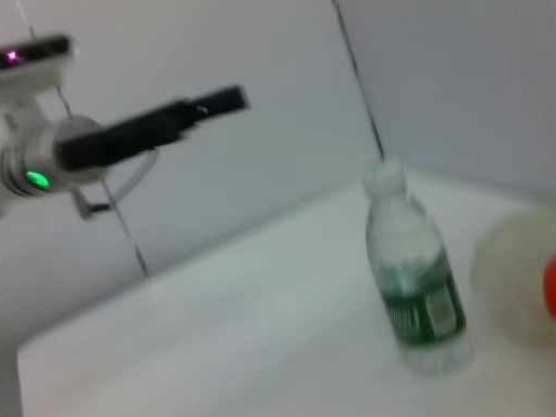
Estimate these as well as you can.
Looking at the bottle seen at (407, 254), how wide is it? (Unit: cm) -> 5.5
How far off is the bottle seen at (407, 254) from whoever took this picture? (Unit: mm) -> 484
